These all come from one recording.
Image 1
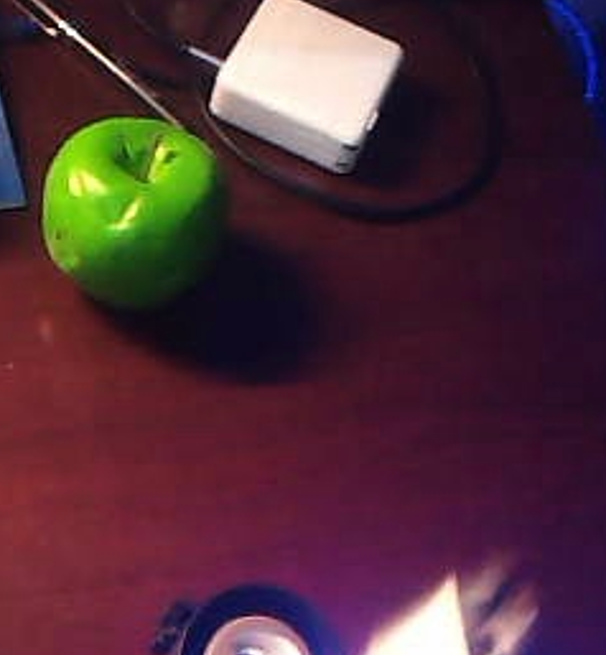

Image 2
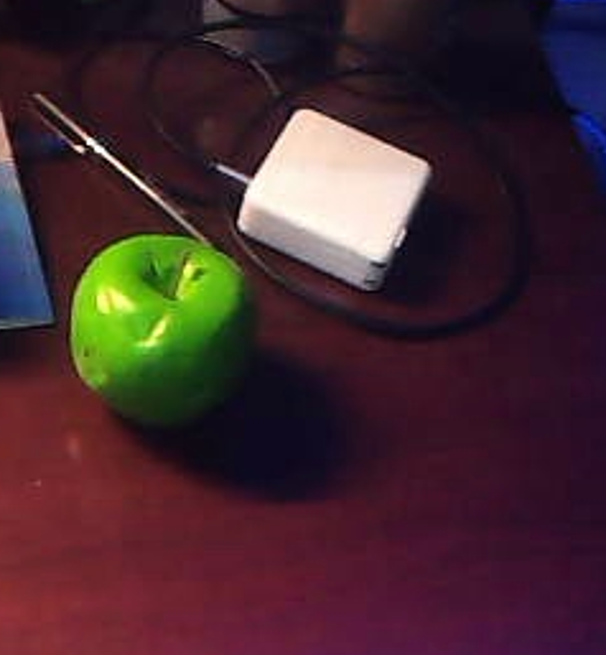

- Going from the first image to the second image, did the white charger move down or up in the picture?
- down
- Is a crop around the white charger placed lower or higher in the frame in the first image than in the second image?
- higher
